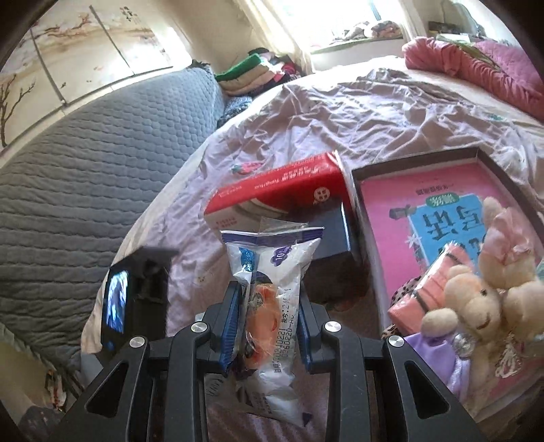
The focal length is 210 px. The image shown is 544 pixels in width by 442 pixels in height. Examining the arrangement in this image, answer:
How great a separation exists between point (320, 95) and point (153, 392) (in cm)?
80.7

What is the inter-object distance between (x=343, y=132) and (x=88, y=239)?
74.6cm

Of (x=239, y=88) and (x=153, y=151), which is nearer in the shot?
(x=153, y=151)

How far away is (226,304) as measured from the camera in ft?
0.30

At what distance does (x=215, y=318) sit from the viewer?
85mm

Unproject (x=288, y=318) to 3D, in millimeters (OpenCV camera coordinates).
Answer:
(9, 39, 89)

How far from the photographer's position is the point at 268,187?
0.23m

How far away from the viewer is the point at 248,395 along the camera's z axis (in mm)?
73

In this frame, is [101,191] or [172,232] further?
[101,191]

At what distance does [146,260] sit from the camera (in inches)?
4.56

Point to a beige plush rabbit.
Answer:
[490,289]

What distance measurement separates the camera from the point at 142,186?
26.75 inches

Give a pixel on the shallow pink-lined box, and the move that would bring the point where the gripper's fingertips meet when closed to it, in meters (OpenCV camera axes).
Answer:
(422, 163), offset (0.213, -0.133, 0.093)

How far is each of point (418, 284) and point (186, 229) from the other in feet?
1.32

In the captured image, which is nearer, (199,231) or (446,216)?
(446,216)

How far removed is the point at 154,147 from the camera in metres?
0.77

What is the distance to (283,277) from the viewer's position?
101 millimetres

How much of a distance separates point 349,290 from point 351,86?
30.76 inches

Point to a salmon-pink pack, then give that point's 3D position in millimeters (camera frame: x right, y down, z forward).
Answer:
(428, 292), at (109, 41, 108)

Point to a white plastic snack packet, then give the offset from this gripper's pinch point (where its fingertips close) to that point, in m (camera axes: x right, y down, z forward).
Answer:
(269, 299), offset (-0.001, -0.006, -0.035)

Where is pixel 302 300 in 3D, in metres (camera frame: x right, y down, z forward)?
(0.017, 0.033, 0.097)
